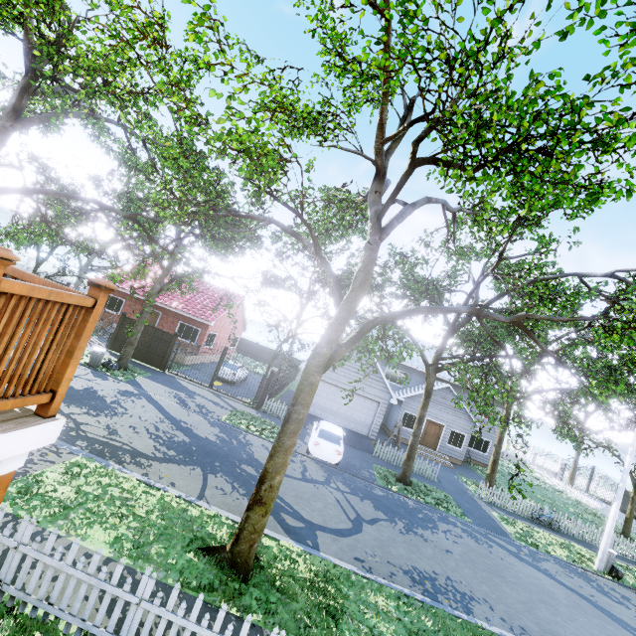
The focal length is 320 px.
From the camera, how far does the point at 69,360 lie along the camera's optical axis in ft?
7.82

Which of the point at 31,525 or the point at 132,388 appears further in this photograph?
the point at 132,388

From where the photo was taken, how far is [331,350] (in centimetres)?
718

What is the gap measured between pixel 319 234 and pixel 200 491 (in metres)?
9.09

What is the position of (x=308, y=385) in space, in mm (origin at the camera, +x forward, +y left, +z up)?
(7062, 210, -1490)

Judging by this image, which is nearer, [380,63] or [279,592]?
[380,63]

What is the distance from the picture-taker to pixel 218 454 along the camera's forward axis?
1216 cm

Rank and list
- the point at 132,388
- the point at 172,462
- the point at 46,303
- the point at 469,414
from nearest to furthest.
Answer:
the point at 46,303 → the point at 172,462 → the point at 132,388 → the point at 469,414

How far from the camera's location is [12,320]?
189 centimetres

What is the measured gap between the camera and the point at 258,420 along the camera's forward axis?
1778 cm

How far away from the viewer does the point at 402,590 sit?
8.35 metres

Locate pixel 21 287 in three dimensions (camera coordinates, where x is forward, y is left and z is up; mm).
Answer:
(1848, 1724, 176)

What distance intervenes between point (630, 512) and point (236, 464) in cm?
2843

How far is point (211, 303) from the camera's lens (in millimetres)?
28234

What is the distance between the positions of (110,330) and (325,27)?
2410 cm

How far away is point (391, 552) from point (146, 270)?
11.6 metres

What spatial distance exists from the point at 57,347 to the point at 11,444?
0.67m

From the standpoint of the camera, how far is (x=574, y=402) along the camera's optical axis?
18031 millimetres

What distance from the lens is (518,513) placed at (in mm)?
19031

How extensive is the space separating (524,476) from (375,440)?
2049 cm

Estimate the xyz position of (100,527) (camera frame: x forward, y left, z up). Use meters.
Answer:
(6.64, 4.53, -4.37)

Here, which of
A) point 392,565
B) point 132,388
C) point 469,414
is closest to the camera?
point 392,565

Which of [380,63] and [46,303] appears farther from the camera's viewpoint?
[380,63]
